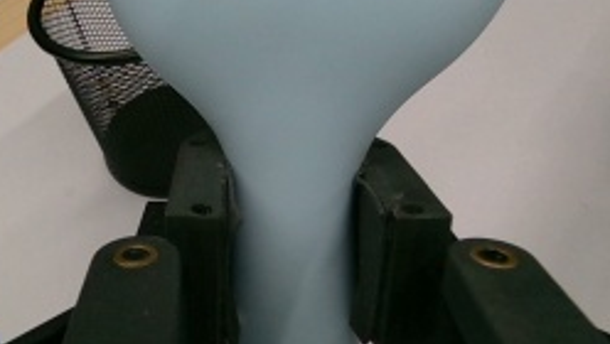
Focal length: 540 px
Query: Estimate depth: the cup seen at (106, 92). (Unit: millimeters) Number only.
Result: 215
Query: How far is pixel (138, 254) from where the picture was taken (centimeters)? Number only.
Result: 7.3
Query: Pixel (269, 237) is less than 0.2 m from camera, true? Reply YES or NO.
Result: YES
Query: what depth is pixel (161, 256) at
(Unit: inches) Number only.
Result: 2.8
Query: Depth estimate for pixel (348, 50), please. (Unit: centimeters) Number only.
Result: 8.5
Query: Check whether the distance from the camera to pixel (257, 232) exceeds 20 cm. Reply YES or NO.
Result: NO
